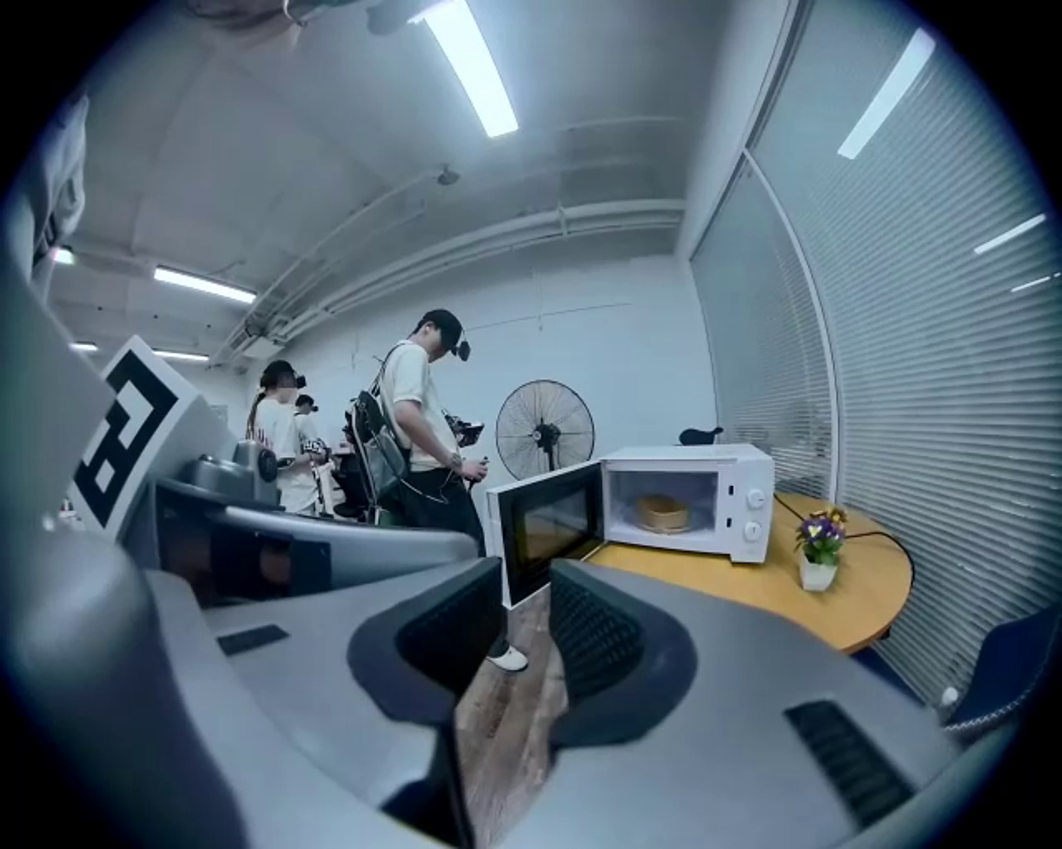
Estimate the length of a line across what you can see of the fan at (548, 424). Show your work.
Physical size ≈ 67.5 cm
Edges: (496, 439), (589, 413)
Size in the image = √((589 - 496)² + (439 - 413)²) = 97 px
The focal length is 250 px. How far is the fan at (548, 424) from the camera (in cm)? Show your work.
Distance = focal length × physical size / size in the image = 250 × 67.5 / 97 = 174.0 cm
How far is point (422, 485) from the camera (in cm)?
86.4
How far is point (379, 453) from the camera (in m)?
0.784
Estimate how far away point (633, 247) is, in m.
1.986
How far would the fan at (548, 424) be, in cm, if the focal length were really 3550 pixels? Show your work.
Distance = focal length × physical size / size in the image = 3550 × 67.5 / 97 = 2470.4 cm
